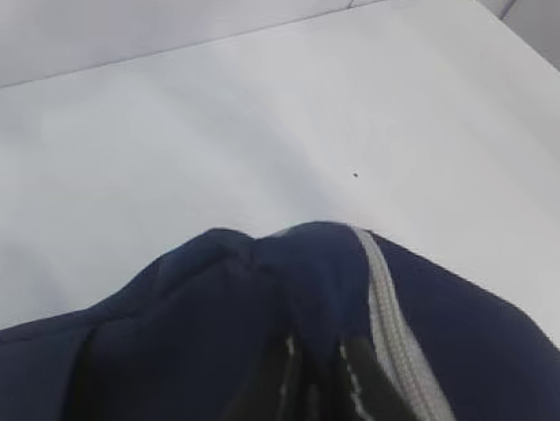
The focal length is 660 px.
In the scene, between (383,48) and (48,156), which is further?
(383,48)

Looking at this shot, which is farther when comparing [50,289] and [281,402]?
[50,289]

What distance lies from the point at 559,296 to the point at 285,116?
25.1 cm

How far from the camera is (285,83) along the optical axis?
553mm

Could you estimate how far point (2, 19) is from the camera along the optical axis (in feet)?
1.348

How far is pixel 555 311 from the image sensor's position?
0.488 meters

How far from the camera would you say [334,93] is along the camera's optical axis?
22.28 inches

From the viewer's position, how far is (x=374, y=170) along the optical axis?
1.706ft

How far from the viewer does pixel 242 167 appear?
0.477 meters

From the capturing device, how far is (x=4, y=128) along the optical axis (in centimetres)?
43.2

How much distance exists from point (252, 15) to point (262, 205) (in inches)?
7.53

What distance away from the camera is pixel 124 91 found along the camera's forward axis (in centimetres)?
48.8

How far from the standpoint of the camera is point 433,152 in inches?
21.99

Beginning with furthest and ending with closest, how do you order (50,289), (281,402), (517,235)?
1. (517,235)
2. (50,289)
3. (281,402)

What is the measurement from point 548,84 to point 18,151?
52.9cm

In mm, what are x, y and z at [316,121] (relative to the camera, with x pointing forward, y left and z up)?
(535, -29, 71)

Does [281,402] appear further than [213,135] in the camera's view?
No

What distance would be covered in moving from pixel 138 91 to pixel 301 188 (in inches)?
5.44

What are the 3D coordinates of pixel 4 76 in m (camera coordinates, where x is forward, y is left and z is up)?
(0.448, 0.181, 0.088)

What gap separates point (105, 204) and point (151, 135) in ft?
0.234

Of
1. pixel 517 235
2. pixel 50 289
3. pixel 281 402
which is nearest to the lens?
pixel 281 402

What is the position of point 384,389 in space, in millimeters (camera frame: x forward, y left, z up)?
(95, -15, -26)

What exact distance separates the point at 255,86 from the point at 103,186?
0.166m
